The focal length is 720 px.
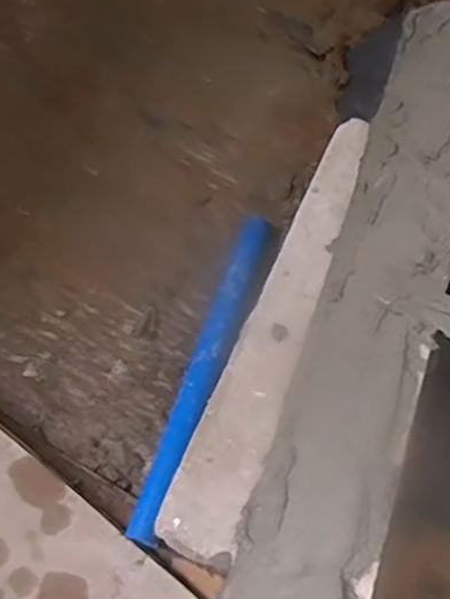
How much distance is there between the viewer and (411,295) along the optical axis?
44.8cm

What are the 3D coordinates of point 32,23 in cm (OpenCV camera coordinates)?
(-19.6, -28.2, 76.4)

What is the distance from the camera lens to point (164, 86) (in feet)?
2.378

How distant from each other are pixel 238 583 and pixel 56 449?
260mm

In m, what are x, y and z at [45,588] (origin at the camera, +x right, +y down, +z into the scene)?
(-0.130, 0.210, 0.517)

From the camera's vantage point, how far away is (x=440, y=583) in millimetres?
528

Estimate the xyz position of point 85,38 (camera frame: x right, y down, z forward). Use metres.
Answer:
(-0.141, -0.262, 0.749)

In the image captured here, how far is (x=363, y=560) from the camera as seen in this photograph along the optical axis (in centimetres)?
38.4

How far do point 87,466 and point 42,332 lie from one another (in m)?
0.132

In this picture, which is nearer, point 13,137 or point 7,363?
point 7,363

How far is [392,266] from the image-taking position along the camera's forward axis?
1.499 ft

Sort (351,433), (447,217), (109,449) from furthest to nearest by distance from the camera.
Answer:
1. (109,449)
2. (447,217)
3. (351,433)

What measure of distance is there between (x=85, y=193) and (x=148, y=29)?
187 millimetres

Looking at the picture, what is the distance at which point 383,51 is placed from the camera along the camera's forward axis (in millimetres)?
711

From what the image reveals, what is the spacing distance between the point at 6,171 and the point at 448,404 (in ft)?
1.535

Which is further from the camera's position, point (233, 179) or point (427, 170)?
point (233, 179)

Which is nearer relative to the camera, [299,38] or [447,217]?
[447,217]

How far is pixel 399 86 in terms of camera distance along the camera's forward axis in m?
0.570

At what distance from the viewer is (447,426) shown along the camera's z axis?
57.1cm

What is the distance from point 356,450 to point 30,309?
1.191 feet

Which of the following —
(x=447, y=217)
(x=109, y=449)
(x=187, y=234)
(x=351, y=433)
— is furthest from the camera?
(x=187, y=234)

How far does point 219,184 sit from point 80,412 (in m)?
0.246

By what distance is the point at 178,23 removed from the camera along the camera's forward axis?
74.9 centimetres
